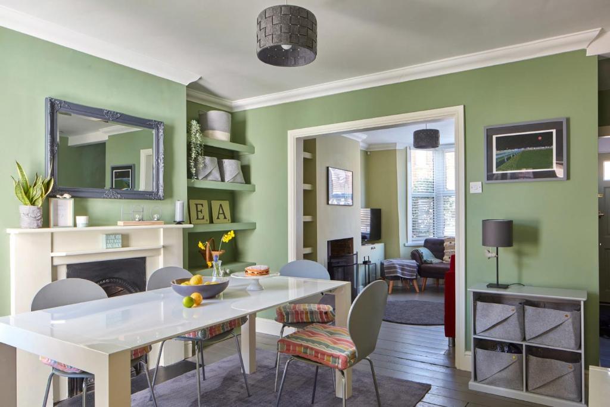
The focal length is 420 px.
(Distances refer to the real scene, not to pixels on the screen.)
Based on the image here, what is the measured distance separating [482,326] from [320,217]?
285 cm

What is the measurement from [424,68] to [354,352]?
2.56 m

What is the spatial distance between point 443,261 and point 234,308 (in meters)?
5.77

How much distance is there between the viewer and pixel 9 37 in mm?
2732

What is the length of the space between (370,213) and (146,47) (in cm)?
513

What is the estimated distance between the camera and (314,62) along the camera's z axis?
357cm

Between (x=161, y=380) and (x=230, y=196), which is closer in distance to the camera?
(x=161, y=380)

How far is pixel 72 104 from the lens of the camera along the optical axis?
9.91ft

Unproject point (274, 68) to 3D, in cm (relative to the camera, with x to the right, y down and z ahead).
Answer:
(-28, -121, 373)

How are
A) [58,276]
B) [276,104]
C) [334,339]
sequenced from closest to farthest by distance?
[334,339], [58,276], [276,104]

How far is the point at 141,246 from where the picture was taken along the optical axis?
3430 mm

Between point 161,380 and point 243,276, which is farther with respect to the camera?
point 161,380

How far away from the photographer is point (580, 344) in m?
2.72

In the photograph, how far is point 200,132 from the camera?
4188 mm

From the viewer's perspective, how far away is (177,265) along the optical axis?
371cm

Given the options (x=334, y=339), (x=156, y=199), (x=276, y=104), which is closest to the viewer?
(x=334, y=339)

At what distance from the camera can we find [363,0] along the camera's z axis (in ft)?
8.39

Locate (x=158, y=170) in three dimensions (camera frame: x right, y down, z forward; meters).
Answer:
(-1.28, -0.29, 3.63)

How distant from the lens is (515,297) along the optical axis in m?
3.19

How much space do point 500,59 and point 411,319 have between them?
120 inches

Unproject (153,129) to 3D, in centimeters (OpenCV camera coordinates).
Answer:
(-130, -64, 359)

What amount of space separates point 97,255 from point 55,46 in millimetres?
1539

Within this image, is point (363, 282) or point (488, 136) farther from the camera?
point (363, 282)
